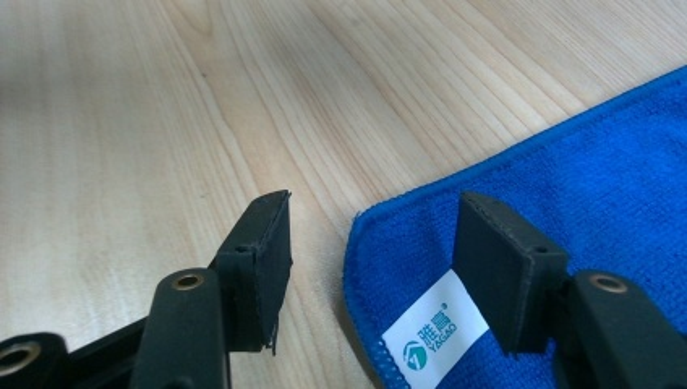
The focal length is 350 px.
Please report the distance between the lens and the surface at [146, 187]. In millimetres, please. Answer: Approximately 139 mm.
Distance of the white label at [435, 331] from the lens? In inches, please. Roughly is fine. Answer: 4 in from the camera.
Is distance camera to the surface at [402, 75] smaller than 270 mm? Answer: Yes.
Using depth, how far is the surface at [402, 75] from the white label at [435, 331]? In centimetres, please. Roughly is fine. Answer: That's roughly 11 cm.
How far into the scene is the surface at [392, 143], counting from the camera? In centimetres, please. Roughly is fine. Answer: It's 15 cm away.
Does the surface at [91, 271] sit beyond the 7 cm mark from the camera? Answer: Yes.
